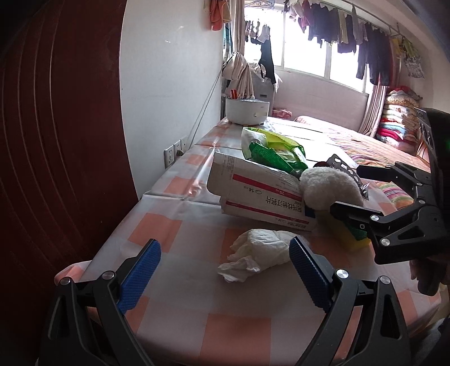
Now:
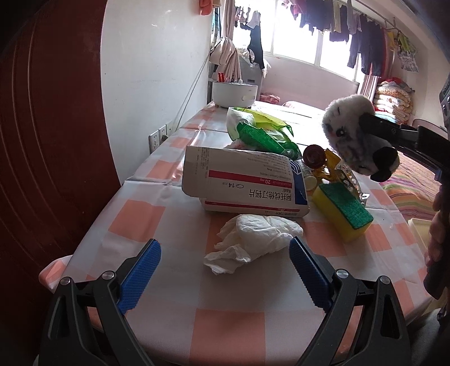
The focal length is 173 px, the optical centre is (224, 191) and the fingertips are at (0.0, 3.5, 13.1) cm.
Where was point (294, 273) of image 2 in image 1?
[297, 277]
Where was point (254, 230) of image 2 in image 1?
[264, 244]
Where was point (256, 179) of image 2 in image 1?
[272, 188]
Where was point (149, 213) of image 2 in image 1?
[166, 226]
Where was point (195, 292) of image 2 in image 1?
[208, 298]
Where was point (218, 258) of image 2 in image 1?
[231, 268]
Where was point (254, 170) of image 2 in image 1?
[270, 181]
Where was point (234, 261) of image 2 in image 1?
[245, 271]
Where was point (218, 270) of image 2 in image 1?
[230, 278]
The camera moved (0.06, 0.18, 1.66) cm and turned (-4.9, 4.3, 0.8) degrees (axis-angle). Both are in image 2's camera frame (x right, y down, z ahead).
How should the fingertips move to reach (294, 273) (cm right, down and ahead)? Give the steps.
Same point in image 1: (297, 277)
Lens distortion: too large to triangulate
Depth by eye ~ 14.6 cm
Right of the camera ~ 6.9 cm
Down from the camera ~ 8.0 cm
From the fingertips = (right, down, depth) - fingertips = (6.9, 8.0, 14.6) - (0.0, 3.5, 13.1) = (6.9, 4.5, 1.5) cm
If I closed now, would that point be between the fingertips? no
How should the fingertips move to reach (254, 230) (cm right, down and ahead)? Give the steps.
Same point in image 1: (264, 244)
Lens distortion: small
With the camera's turn undone = (264, 244) rotated by (4.9, -4.3, -0.8) degrees = (250, 227)
Disparity in x = 250 - 254 = -4 px, too small to triangulate
Depth by eye ~ 14.0 cm
Right of the camera ~ 2.5 cm
Down from the camera ~ 3.3 cm
From the fingertips = (right, down, depth) - fingertips = (2.5, 3.3, 14.0) - (0.0, 3.5, 13.1) = (2.5, -0.2, 0.9) cm
If I closed now, would that point be between the fingertips? maybe
